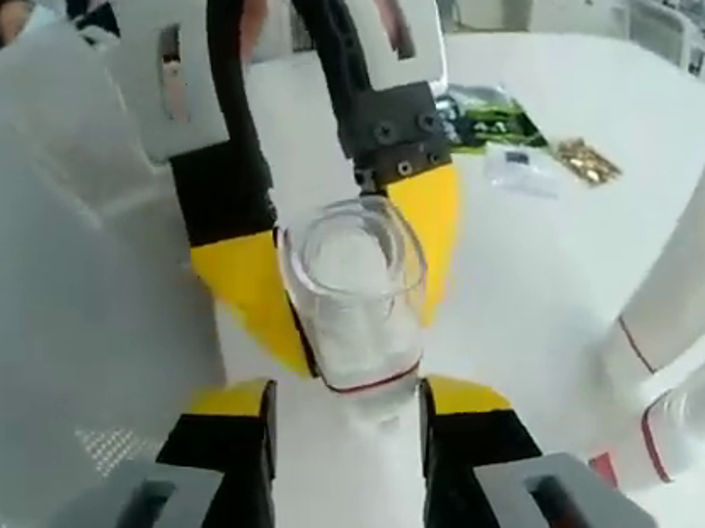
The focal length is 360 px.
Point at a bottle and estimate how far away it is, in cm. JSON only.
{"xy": [351, 263], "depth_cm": 7.3}
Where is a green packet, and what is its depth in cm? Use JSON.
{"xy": [481, 114], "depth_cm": 35.7}
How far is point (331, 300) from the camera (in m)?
0.071
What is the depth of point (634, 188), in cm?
26.0
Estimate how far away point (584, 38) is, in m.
0.686
